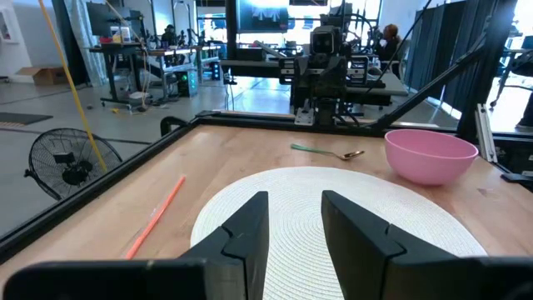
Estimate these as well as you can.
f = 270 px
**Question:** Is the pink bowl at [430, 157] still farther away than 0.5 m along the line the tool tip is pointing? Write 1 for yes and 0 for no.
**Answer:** 0

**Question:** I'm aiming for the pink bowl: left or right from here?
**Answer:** right

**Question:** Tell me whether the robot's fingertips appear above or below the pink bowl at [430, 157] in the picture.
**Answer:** below

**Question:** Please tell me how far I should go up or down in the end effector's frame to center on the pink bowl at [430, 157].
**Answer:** down 0.097 m

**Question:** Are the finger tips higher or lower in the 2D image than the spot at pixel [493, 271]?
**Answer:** higher

